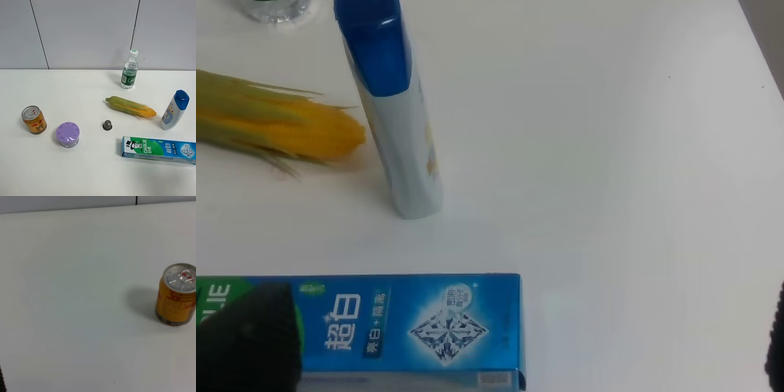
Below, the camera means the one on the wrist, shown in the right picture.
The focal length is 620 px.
How far in front of the end effector tip, along its axis, is the white shampoo bottle at pixel <396, 120> in cm?
Answer:
Around 22.9 cm forward.
What forward advance puts the fingertips level with the green-and-blue Darlie toothpaste box at pixel <400, 330> in cm?
Answer:
The green-and-blue Darlie toothpaste box at pixel <400, 330>: 18.8 cm.
how far is the white shampoo bottle at pixel <396, 120> off the gripper centerline, left or right in cm?
Answer:
Around 6.6 cm to the left.
Calculate the tool-frame translation, excluding approach, that aligns the gripper with the green-and-blue Darlie toothpaste box at pixel <400, 330>. Give it in cm.
Answer:
Move 6.6 cm to the left and 14.1 cm down.
